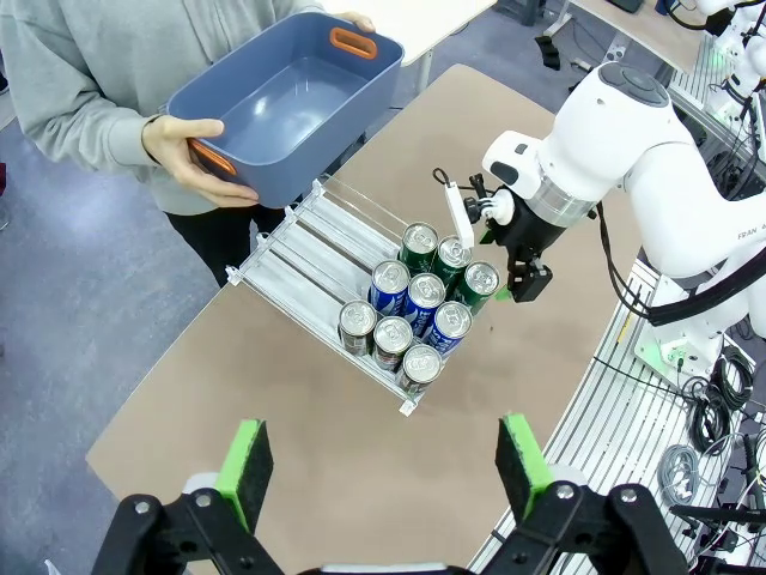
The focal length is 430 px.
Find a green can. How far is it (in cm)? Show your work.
Pixel: (419, 240)
Opposite edges: (402, 245), (435, 253)
Apparent span = sqrt((435 - 402)^2 + (253 - 245)^2) = 34 px
True span: about 4.7 cm
Depth = focal length * true span / apparent span = 430 * 4.7 / 34 = 59.4 cm
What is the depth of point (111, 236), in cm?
169.8
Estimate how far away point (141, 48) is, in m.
0.436
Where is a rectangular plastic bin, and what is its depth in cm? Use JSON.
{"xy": [299, 92], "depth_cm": 58.3}
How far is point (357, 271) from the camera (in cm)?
73.3
